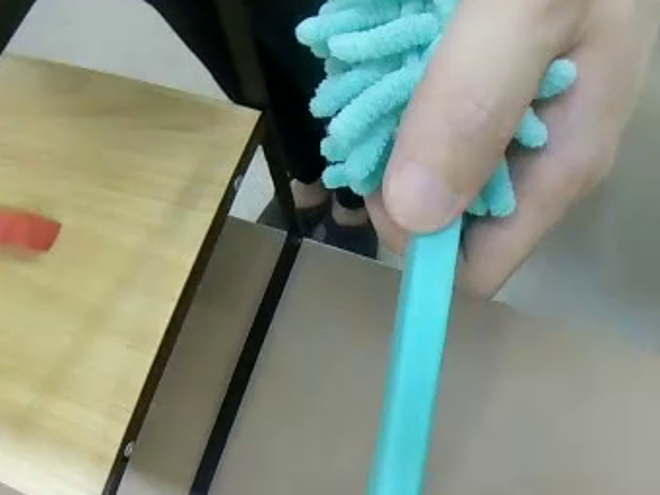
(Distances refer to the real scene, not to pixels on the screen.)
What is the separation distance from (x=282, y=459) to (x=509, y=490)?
149mm

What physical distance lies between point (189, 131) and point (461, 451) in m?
0.26

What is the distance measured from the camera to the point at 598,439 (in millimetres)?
423

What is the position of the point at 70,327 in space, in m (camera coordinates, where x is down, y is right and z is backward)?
(0.033, -0.115, -0.299)

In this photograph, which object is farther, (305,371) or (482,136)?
(305,371)

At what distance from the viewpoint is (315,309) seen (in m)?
0.48

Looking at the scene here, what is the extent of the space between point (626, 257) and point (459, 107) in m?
1.34

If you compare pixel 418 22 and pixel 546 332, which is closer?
pixel 418 22

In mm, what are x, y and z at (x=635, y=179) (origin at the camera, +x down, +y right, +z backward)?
(-156, 641, -1400)

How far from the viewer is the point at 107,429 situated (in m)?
0.28

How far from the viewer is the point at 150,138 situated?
0.33m

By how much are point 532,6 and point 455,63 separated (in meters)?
0.02

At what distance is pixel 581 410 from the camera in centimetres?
43.0

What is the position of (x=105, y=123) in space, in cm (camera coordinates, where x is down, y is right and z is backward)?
(-6.3, -11.0, -33.5)

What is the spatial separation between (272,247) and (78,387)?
0.23m

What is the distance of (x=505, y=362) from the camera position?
446 mm

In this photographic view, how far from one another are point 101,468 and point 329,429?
20.1 cm

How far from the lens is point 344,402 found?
45.5 centimetres

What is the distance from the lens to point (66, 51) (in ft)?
5.20

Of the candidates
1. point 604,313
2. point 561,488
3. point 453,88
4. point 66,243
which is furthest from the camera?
point 604,313

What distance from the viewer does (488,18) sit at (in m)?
0.14

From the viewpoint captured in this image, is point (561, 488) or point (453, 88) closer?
point (453, 88)

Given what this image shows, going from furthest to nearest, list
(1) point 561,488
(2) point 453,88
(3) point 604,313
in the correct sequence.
(3) point 604,313 > (1) point 561,488 > (2) point 453,88
